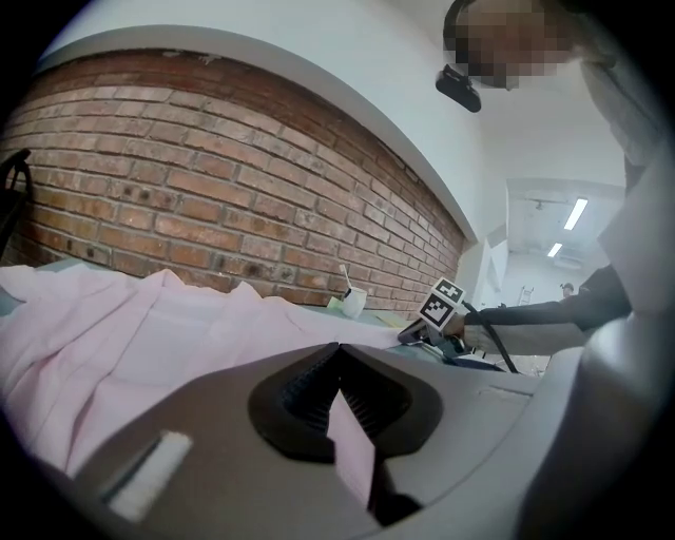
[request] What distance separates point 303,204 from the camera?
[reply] 17.9 in.
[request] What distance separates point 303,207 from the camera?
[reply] 18.0 in.
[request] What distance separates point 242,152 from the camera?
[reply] 13.2 in.
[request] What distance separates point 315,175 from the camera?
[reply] 17.9 in.
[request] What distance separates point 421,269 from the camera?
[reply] 34.0 in.
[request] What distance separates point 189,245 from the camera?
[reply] 12.4 in.
